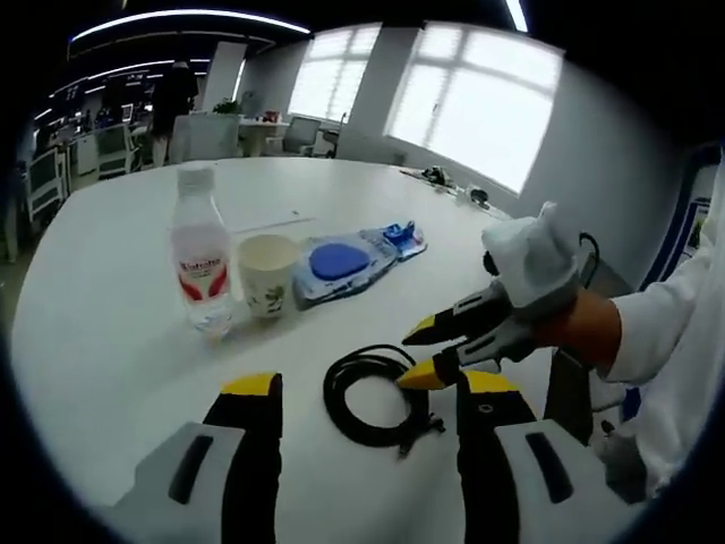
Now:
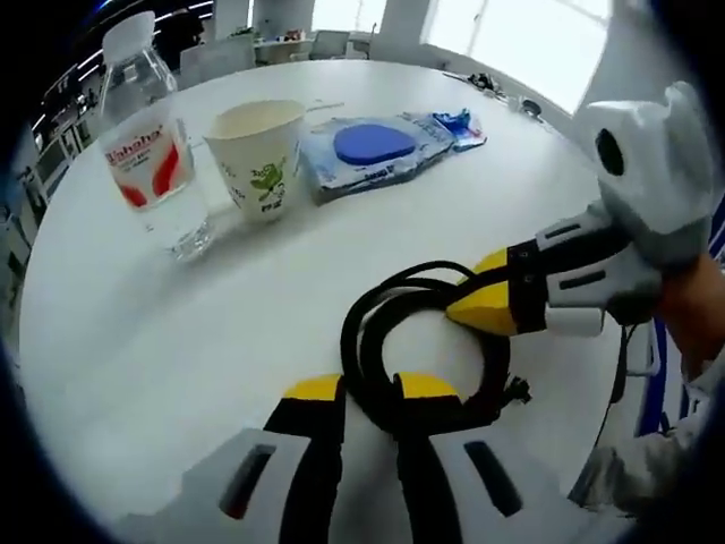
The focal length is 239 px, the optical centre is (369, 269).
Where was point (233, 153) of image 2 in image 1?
[258, 277]
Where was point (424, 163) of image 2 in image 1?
[374, 277]
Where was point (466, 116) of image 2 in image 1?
[410, 227]
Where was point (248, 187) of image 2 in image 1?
[263, 298]
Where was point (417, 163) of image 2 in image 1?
[368, 278]
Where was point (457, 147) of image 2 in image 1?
[401, 258]
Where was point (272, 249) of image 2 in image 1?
[274, 338]
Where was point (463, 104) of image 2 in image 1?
[413, 208]
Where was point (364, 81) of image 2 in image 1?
[331, 188]
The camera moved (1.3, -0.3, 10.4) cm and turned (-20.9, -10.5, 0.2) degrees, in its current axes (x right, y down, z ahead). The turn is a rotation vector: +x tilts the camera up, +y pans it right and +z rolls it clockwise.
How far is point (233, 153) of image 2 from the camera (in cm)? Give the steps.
In image 1: (258, 277)
Lens distortion: too large to triangulate
Depth by eye: about 11.1 cm
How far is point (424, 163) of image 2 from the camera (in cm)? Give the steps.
In image 1: (374, 277)
Lens distortion: too large to triangulate
Depth by eye: about 24.7 cm
